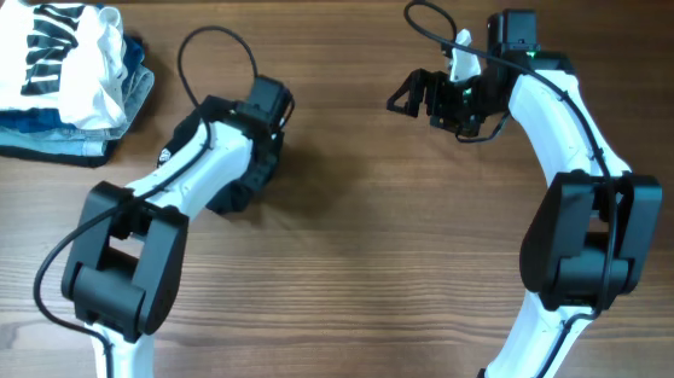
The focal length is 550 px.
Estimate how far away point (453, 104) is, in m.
0.79
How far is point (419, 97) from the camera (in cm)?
80.0
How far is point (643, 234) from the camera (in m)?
0.50
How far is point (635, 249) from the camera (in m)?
0.51
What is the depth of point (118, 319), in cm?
50.7
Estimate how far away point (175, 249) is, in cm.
49.2
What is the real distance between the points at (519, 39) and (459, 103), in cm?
11.5
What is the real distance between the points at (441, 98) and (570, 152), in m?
0.29
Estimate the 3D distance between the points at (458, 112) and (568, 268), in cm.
34.4
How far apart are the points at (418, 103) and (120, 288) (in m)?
0.52
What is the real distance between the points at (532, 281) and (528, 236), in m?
0.05
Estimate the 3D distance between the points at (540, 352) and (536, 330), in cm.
3.5
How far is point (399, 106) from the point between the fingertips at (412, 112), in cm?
6.7
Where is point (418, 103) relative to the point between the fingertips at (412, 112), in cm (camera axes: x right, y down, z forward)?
-1.2, 0.3, -9.2
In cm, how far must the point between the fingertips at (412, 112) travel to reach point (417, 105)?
9.4
